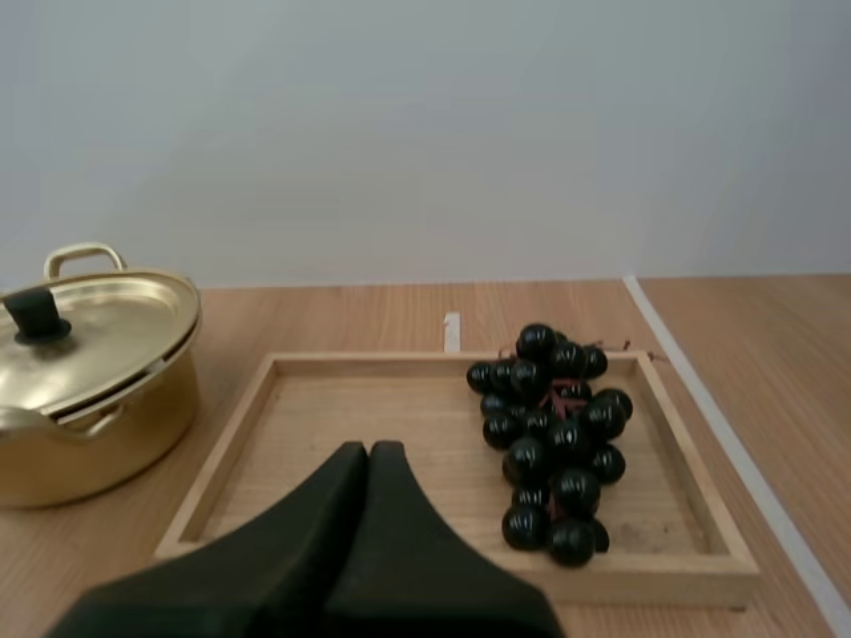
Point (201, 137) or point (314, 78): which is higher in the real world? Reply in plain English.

It's point (314, 78).

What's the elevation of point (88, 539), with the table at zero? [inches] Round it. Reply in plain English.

Its height is 0in.

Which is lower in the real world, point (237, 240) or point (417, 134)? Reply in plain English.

Point (237, 240) is lower.

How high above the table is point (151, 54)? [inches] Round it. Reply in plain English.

It's 8in up.

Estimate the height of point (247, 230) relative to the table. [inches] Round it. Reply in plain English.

It's 2in up.

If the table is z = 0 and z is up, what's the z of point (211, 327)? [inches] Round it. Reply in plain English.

Its height is 0in.

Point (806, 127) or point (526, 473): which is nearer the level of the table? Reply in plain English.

Point (526, 473) is lower.

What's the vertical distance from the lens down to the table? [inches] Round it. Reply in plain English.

The camera is at 9in.

